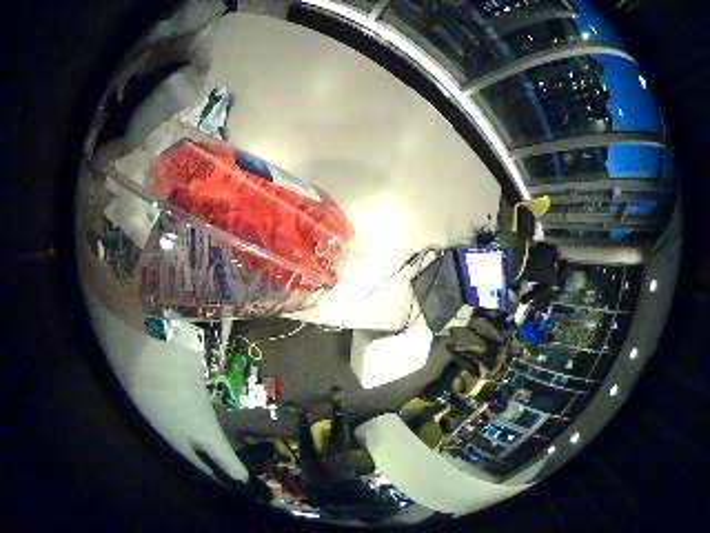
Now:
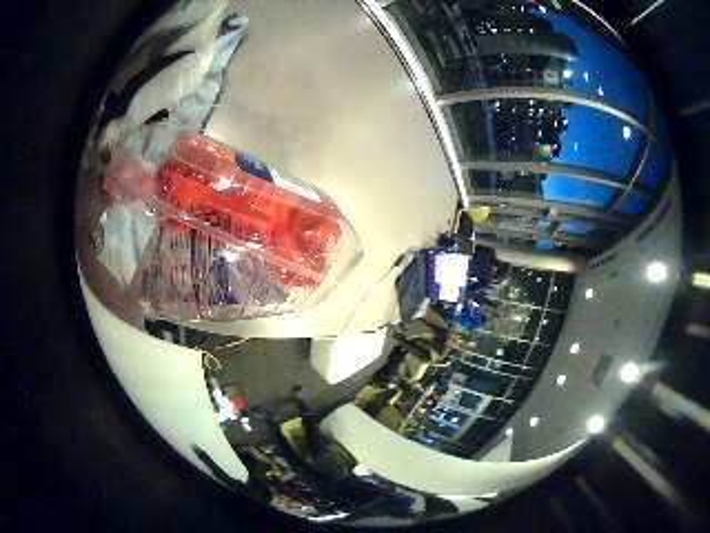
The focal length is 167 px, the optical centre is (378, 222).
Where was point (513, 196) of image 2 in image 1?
[576, 180]
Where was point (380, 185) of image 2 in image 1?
[373, 183]
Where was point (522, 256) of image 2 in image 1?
[594, 251]
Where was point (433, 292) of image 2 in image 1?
[471, 296]
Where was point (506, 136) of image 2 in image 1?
[553, 114]
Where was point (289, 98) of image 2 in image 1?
[273, 132]
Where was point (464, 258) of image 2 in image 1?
[497, 256]
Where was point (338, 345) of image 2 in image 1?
[372, 346]
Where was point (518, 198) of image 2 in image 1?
[581, 182]
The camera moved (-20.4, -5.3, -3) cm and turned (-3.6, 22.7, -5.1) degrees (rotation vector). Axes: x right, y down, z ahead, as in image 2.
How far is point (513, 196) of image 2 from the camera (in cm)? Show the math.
In image 1: (576, 180)
Lens distortion: too large to triangulate
Depth by eye: about 262.7 cm
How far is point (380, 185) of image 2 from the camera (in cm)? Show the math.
In image 1: (373, 183)
Lens distortion: small
Without the rotation = (373, 183) rotated by (3.6, -22.7, 5.1) degrees = (306, 164)
Parallax in x = 306 - 380 = -74 px
Pixels from centre = 306 - 378 = -72 px
Depth = (focal length * move right - pixels from centre * move ahead) / parallax = (167 * (-20.4) - (-72) * (-3)) / (-74) = (-3406.8 - 216) / (-74) = -3622.8 / (-74) = 49.0 cm
